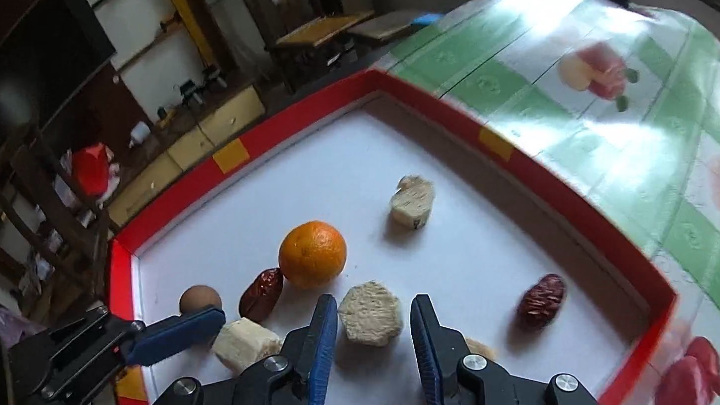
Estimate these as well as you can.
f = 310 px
Query: Identify the one closer to the camera: the shallow red-rimmed white tray at x=331, y=158 or the wrinkled red date at x=262, y=295.
Result: wrinkled red date
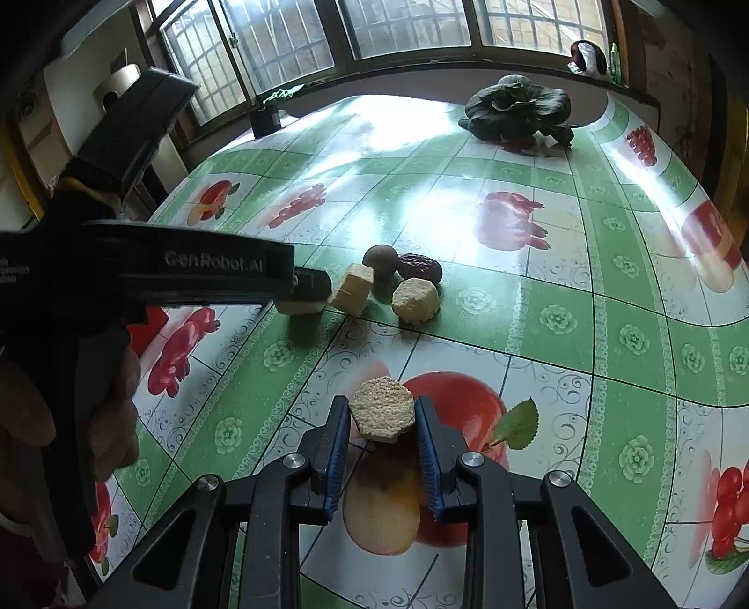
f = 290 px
Query: Identify the one closer to the camera: the round brown fruit at x=380, y=258 or the hexagonal beige cake at x=380, y=404.
Result: hexagonal beige cake
